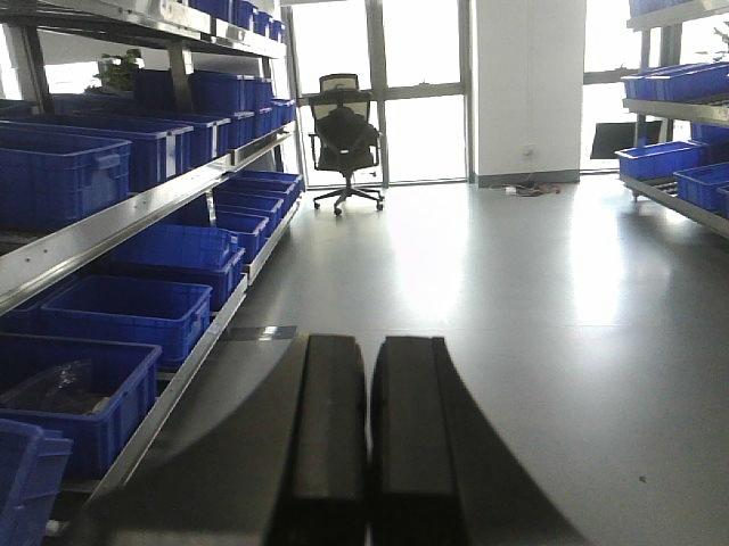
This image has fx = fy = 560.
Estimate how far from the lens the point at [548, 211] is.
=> 160.6 inches
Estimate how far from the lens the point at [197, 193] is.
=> 76.9 inches
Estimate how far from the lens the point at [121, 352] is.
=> 57.1 inches
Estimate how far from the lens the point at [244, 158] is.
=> 103.1 inches
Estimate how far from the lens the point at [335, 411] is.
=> 3.6 inches
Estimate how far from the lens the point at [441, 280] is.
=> 112.2 inches
